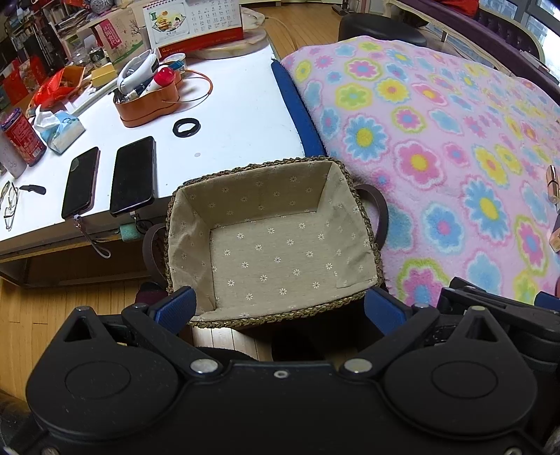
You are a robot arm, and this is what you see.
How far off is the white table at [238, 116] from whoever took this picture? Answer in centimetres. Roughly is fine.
Approximately 45 centimetres.

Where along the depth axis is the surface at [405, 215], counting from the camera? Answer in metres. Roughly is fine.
Around 0.26 metres.

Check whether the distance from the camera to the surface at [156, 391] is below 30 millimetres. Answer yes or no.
no

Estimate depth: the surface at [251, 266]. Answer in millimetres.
I'd say 363 millimetres.

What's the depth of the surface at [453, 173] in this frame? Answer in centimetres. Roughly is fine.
25 centimetres.

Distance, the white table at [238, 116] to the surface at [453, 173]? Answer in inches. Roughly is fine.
15 inches or so.

